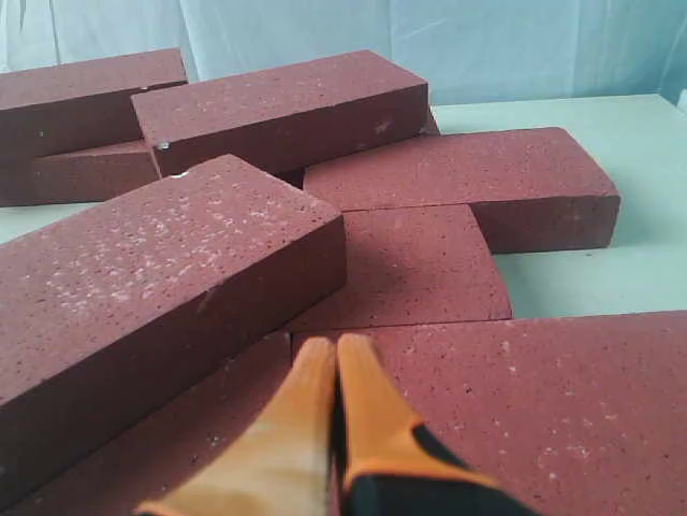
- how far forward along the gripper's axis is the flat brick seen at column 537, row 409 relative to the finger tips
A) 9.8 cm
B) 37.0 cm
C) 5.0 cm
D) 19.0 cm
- A
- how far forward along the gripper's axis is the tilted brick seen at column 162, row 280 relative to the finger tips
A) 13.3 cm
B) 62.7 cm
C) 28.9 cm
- A
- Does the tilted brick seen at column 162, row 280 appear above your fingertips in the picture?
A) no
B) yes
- B
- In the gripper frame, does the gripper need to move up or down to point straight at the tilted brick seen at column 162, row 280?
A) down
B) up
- A
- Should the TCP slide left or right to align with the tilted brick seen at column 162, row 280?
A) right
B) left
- B
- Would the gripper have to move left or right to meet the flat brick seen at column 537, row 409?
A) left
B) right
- B
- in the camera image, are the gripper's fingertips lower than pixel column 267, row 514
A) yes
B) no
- B
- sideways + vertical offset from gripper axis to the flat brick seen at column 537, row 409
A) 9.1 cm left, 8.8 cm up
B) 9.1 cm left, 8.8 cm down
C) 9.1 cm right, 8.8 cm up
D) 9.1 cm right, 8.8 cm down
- D
